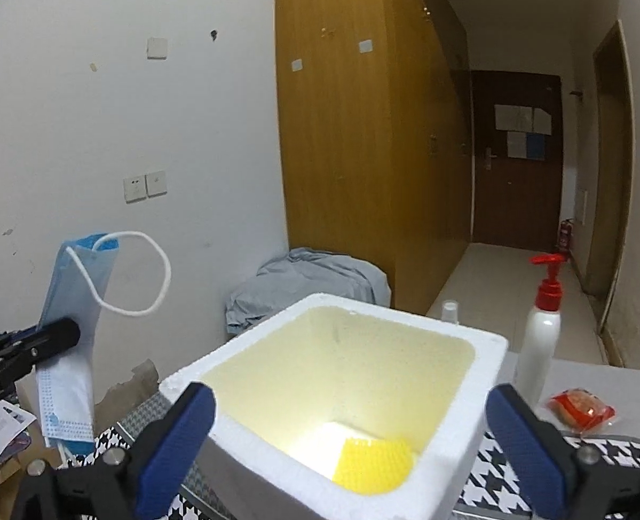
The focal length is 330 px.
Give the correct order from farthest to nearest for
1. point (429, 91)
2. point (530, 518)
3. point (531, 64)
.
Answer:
point (531, 64) > point (429, 91) > point (530, 518)

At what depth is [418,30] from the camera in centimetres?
144.5

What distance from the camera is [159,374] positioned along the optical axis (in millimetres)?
1114

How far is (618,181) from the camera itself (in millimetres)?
1646

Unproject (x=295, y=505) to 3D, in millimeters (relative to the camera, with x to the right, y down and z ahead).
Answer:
(-13, 102, 109)

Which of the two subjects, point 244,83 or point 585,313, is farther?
point 585,313

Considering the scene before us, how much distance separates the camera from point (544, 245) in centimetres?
307.8

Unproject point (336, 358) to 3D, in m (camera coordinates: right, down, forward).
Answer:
(0.015, 0.090, 0.292)

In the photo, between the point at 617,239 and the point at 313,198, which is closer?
the point at 313,198

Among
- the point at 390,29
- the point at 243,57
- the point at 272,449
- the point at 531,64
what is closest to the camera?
the point at 272,449

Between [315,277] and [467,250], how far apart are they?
2530 mm

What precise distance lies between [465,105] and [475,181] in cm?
92.5

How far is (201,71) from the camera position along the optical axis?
1.11 metres

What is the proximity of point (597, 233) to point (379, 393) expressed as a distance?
8.852 feet

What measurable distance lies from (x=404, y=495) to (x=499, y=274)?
294.6 centimetres

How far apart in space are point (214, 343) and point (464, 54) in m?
3.48

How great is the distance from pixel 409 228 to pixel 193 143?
3.484ft

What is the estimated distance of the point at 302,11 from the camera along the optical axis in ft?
4.17

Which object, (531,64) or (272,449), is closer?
(272,449)

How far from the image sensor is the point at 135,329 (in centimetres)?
102.6

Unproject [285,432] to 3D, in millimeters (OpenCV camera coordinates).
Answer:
(-34, 155, 267)

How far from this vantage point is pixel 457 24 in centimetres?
241.5

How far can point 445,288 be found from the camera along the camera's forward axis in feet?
8.05
